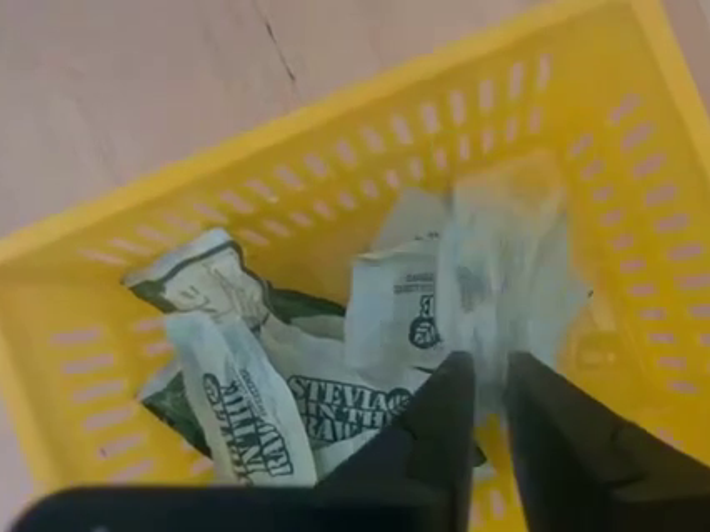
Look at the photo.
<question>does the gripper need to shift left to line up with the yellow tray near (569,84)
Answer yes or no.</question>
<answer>No</answer>
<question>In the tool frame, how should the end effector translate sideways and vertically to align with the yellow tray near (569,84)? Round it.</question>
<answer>Move the gripper 2cm right and 6cm up.</answer>
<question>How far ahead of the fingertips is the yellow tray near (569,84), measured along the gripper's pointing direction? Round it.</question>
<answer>Looks like 4cm.</answer>
